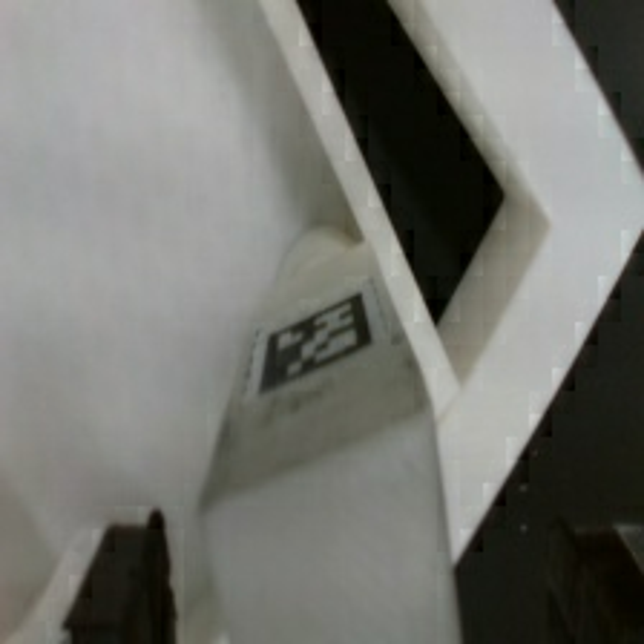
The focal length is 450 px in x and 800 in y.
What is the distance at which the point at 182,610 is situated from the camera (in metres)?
0.16

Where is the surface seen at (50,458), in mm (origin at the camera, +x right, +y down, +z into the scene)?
(-90, 26, 149)

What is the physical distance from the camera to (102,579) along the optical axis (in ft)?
0.24

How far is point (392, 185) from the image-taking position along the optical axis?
0.461 ft

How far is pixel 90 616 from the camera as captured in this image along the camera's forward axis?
69 millimetres

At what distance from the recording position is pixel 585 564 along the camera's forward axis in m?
0.07

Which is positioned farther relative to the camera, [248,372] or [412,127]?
[412,127]

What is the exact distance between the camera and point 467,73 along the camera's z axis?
11.0cm

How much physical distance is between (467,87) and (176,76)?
80 millimetres

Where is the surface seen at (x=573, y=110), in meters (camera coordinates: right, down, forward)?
(0.061, -0.029, 0.112)

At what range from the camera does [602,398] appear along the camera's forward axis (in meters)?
0.15

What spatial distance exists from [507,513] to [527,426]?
0.04 meters

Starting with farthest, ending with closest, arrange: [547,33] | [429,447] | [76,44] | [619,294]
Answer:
1. [619,294]
2. [76,44]
3. [547,33]
4. [429,447]

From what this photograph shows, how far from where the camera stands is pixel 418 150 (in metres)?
0.14

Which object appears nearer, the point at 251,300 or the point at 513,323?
the point at 513,323

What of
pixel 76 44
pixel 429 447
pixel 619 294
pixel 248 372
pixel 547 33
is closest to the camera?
pixel 429 447

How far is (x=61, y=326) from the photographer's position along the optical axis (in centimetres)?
14.2

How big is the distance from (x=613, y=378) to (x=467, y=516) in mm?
67

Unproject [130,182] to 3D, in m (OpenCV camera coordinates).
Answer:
(-0.058, -0.022, 0.135)

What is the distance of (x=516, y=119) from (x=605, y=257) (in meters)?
0.03

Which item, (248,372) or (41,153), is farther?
(41,153)

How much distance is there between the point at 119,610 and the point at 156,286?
0.08 m
